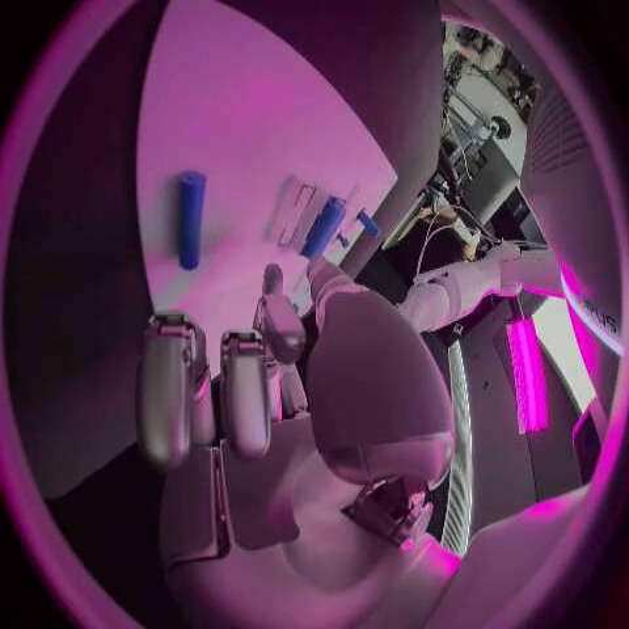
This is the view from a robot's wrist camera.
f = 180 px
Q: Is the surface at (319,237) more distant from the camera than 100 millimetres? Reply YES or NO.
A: YES
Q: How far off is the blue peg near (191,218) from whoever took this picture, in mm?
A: 77 millimetres
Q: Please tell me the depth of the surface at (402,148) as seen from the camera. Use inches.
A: 8.8 inches
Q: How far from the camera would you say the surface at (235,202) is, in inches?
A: 4.3 inches
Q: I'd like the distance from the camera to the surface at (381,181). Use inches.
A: 10.2 inches
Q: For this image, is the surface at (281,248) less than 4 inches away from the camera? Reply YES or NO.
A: NO
